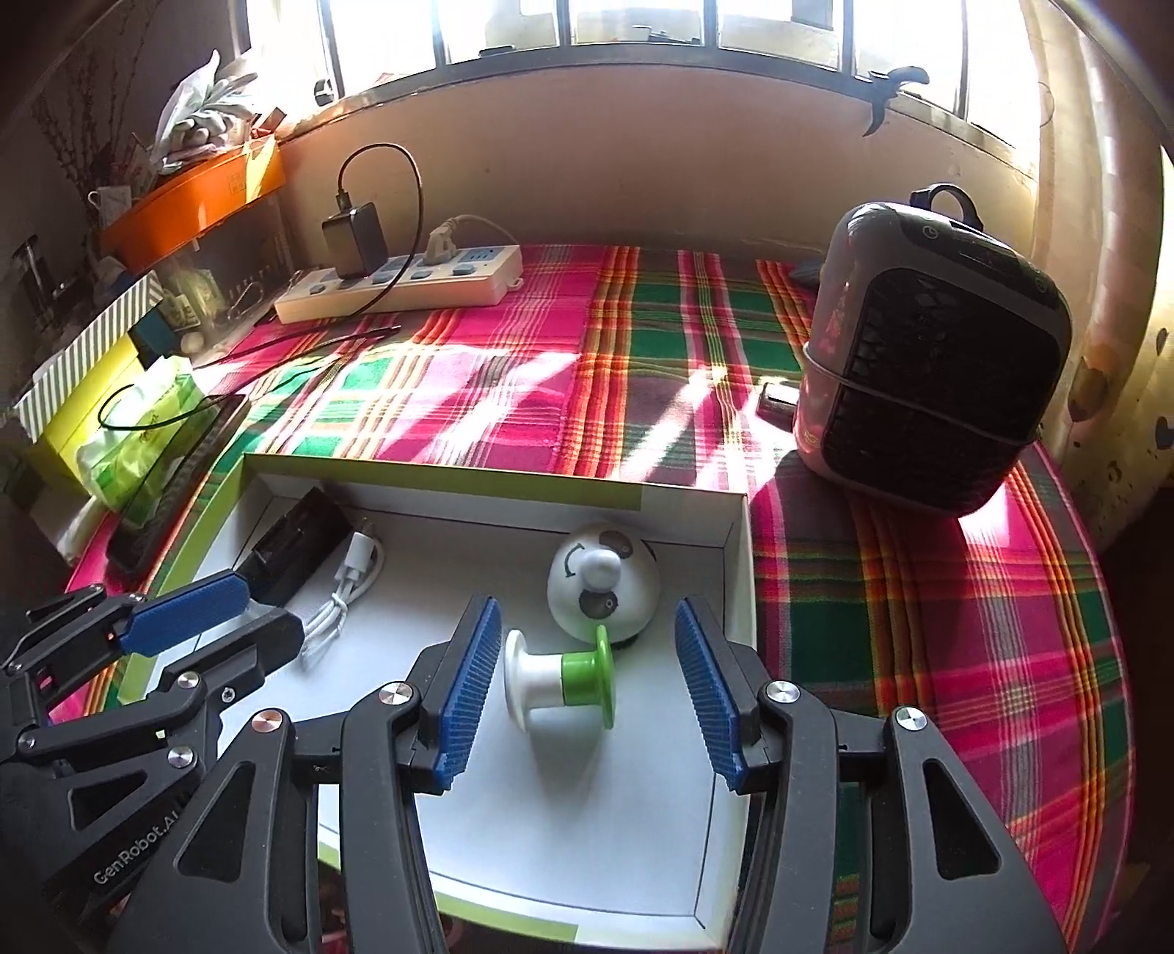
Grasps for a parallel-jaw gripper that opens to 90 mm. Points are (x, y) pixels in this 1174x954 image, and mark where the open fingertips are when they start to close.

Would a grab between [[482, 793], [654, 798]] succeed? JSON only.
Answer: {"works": false, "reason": "misses"}

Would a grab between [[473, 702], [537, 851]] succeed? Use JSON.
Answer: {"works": false, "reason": "slips"}

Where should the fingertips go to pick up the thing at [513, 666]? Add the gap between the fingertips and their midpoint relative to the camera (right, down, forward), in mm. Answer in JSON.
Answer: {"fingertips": [[487, 690], [647, 687]], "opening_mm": 53, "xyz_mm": [-6, 65, 138]}

